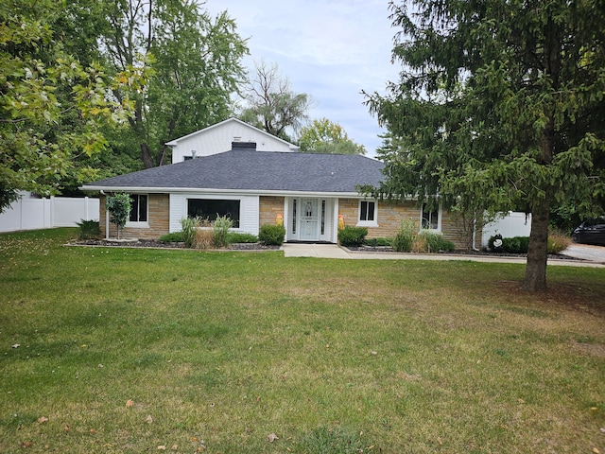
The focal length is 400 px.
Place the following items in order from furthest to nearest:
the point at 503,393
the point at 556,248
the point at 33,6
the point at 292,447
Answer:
the point at 556,248, the point at 33,6, the point at 503,393, the point at 292,447

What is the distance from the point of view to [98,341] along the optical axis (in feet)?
16.3

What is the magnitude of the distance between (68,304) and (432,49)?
872 centimetres

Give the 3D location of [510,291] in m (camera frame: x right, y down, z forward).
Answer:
(4.53, 1.41, 8.66)

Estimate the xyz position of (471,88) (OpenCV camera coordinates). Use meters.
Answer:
(3.52, -2.89, 8.30)

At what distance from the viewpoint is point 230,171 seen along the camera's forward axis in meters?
18.9

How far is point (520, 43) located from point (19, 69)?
8.37 m

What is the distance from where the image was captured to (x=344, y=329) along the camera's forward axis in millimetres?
5703

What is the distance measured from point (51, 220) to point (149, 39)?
47.1 ft

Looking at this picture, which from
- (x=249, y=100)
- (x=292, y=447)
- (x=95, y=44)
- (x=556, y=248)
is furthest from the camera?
(x=249, y=100)

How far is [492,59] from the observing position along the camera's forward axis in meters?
7.43

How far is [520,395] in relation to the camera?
3.84 metres

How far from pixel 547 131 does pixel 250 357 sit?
7.14 metres

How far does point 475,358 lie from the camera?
4.75 m

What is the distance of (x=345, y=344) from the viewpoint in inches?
200

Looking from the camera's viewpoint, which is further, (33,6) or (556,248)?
(556,248)

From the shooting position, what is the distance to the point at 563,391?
3963 mm

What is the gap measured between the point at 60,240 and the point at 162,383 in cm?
1511

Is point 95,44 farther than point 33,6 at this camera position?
Yes

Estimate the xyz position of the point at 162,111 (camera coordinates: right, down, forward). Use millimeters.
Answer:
(-10005, -8253, 28359)

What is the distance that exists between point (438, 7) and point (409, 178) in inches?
149

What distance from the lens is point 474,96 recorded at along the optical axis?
762 cm

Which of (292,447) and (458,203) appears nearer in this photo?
(292,447)
